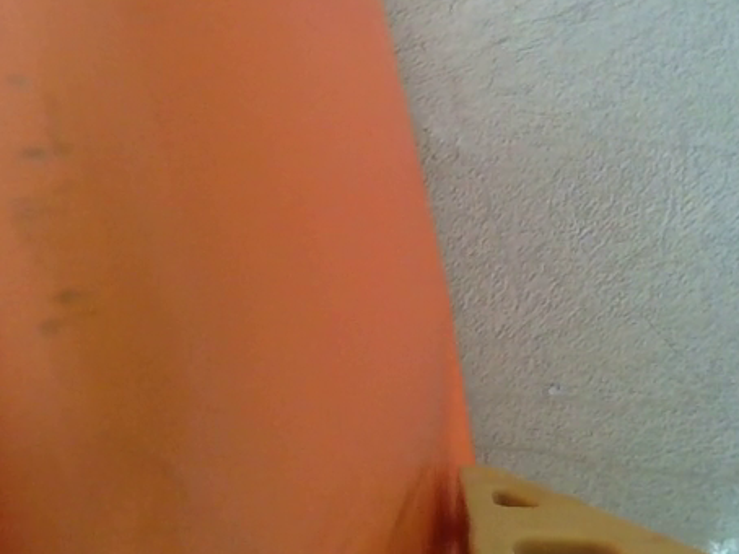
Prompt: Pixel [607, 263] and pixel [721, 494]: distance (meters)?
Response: 0.039 m

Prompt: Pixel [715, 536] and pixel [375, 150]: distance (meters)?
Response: 0.078 m

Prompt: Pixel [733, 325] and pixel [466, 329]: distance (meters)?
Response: 0.039 m

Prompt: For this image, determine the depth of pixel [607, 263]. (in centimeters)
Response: 9.2 cm

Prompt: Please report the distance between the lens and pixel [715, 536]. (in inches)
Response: 3.7 in

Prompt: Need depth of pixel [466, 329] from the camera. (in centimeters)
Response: 9.9 cm

